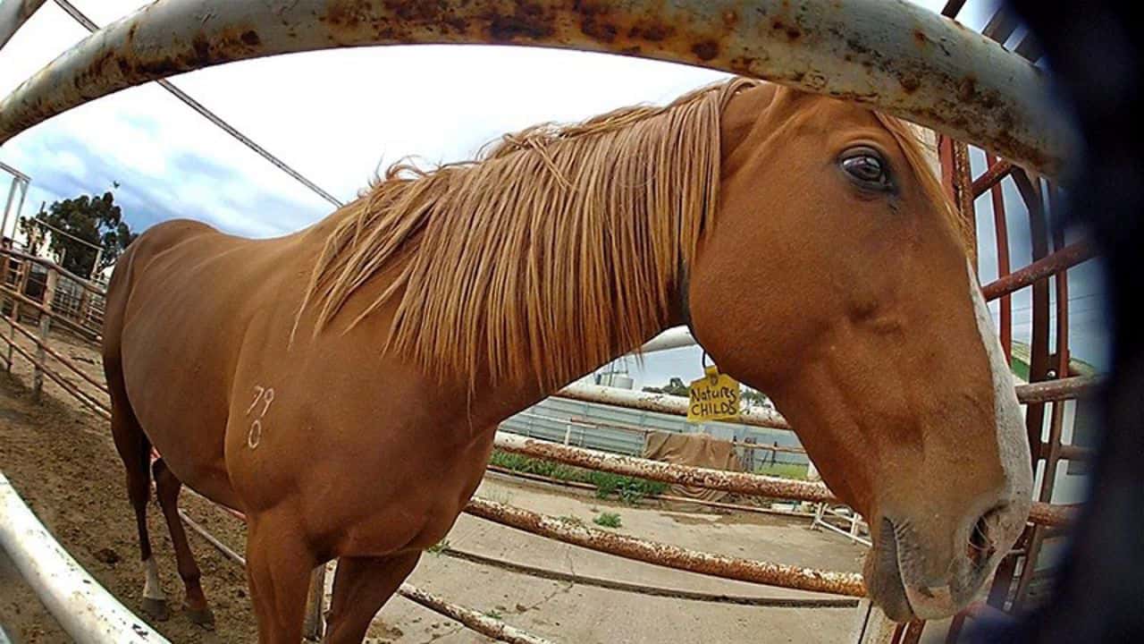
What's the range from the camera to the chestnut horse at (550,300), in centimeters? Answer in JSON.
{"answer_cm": 105.5}
